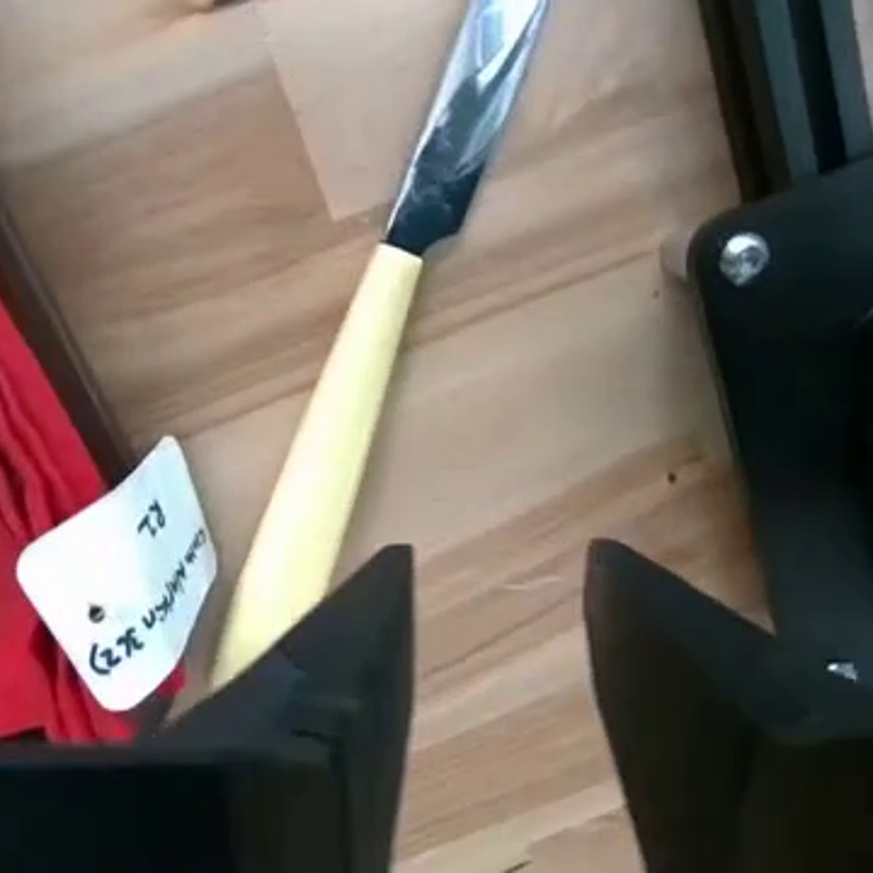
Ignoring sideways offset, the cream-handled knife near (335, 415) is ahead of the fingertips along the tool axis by 6.1 cm.
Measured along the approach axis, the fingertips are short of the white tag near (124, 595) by 2.4 cm.
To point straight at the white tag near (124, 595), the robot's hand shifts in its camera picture down.
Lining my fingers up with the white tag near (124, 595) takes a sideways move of 6.3 cm left.
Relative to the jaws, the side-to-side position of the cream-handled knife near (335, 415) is 2.8 cm left.
